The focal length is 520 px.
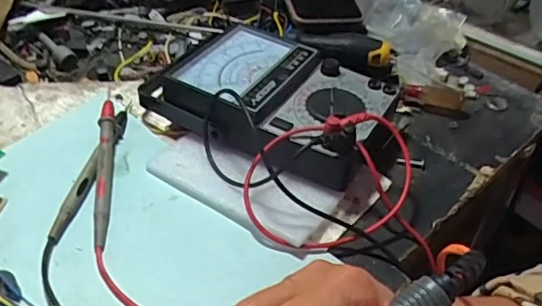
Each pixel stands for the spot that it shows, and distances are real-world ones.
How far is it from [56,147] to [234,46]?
0.164 metres

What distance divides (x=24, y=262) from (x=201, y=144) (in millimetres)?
148

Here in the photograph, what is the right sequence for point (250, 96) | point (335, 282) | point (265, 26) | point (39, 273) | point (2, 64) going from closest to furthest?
point (335, 282)
point (39, 273)
point (250, 96)
point (2, 64)
point (265, 26)

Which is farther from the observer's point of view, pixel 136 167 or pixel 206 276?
pixel 136 167

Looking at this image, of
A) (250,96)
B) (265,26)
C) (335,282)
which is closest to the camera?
(335,282)

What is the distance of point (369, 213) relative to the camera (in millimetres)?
378

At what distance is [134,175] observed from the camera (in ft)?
1.265

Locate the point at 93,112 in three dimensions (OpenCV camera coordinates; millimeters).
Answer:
(-146, -33, 428)

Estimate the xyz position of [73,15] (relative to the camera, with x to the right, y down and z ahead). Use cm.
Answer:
(-19.6, -13.6, 51.7)

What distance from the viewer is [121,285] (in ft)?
1.047

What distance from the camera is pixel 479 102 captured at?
0.494m

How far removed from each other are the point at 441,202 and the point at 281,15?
0.805 ft

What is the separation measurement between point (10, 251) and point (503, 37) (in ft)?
1.698

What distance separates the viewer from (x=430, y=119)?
0.468 metres

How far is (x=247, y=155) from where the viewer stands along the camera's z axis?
397 millimetres

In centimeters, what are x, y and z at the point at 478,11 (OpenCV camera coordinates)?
(23.1, -15.7, 58.0)

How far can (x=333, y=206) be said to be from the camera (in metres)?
0.378

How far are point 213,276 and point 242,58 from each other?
0.187m

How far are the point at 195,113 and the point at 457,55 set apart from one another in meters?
0.302

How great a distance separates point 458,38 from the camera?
1.830 feet

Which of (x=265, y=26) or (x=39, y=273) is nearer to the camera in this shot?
(x=39, y=273)

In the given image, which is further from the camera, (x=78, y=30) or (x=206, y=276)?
(x=78, y=30)

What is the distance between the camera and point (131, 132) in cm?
42.0
